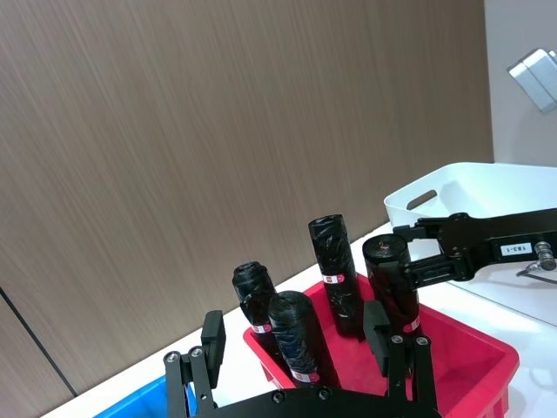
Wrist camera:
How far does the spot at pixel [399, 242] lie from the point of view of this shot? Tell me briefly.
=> Looking through the camera, the spot at pixel [399, 242] is about 13.5 in away.
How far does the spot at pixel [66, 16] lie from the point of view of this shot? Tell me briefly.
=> Looking through the camera, the spot at pixel [66, 16] is about 16.8 in away.
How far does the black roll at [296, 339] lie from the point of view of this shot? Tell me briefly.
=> Looking through the camera, the black roll at [296, 339] is about 11.5 in away.
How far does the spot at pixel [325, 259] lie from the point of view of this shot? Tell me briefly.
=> Looking through the camera, the spot at pixel [325, 259] is about 16.9 in away.
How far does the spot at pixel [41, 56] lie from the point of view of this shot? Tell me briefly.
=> Looking through the camera, the spot at pixel [41, 56] is about 16.7 in away.
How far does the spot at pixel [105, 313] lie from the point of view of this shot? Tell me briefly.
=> Looking through the camera, the spot at pixel [105, 313] is about 20.1 in away.
